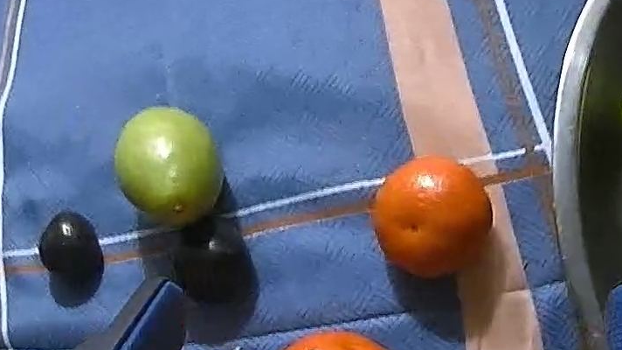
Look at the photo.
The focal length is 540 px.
(1) If this picture were projected onto a screen, which side would the bigger orange @ [430, 213] be on for the audience in front: right or left?
Solution: right
(2) Does moving the bigger orange @ [430, 213] to the image centre require decreasing its x-coordinate?
Solution: yes
